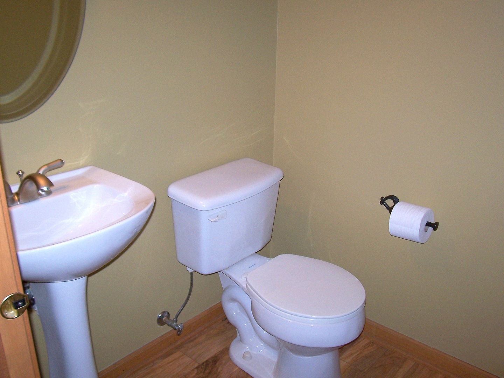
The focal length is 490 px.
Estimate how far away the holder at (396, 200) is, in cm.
176.3
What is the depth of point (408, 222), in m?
1.666
